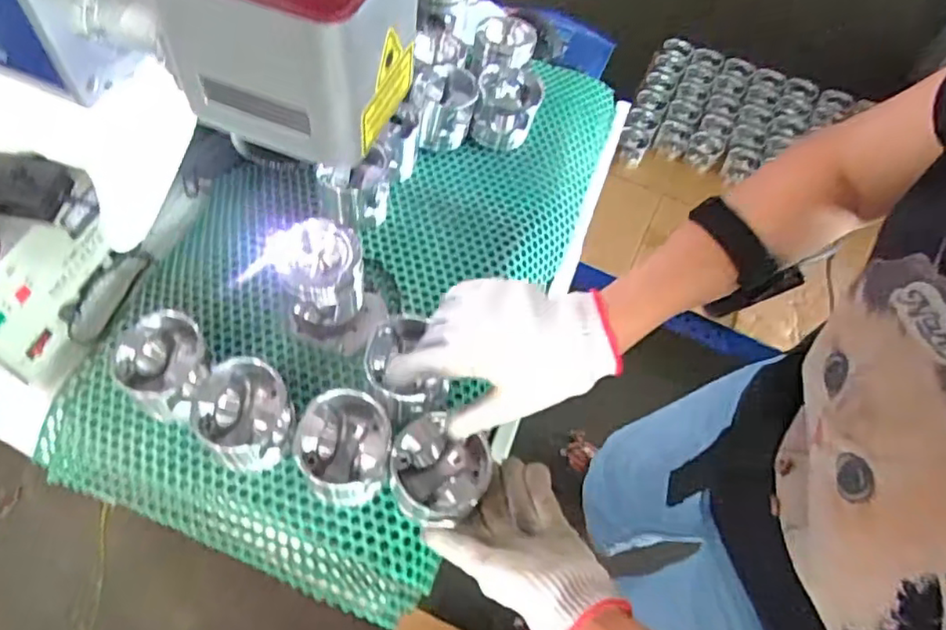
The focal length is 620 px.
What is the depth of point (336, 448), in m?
0.491
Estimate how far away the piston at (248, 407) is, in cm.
54.0
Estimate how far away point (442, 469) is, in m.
0.481
